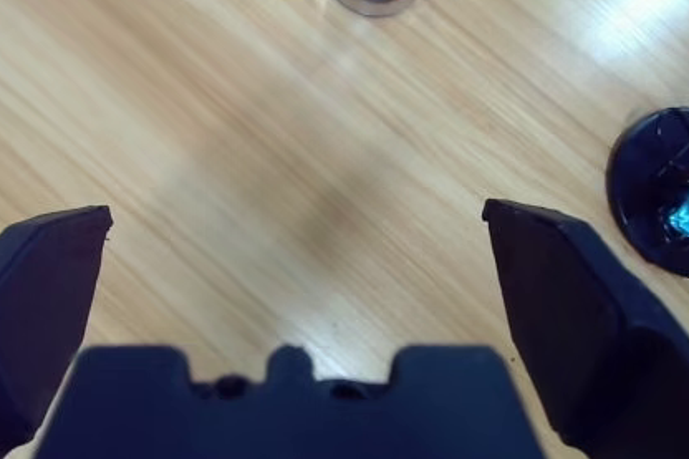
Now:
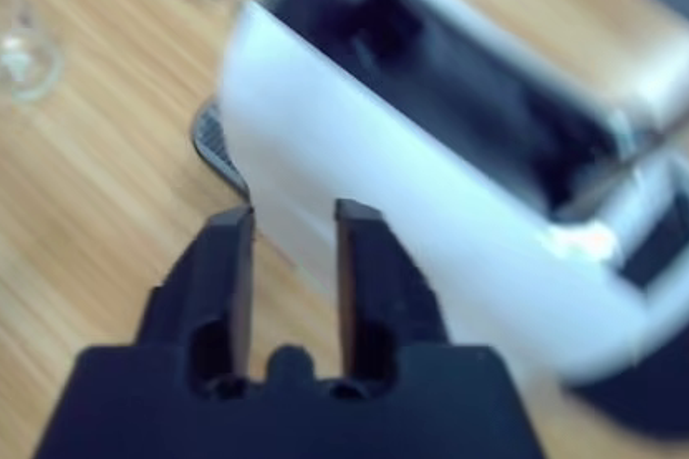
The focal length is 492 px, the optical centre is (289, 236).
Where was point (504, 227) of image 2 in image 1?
out of view
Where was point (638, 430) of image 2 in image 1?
out of view
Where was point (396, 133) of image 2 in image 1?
out of view
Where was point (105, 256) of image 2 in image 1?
out of view
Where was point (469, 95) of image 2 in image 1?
out of view
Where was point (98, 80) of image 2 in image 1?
out of view
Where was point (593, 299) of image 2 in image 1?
out of view
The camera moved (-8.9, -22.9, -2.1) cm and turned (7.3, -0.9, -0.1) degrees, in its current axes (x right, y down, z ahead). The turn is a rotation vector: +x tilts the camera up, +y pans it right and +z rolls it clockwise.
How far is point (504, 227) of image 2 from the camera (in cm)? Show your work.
Same point in image 1: out of view, so can't triangulate
Depth ≈ 17.2 cm
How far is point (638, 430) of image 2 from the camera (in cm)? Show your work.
Same point in image 1: out of view, so can't triangulate
Depth ≈ 19.6 cm
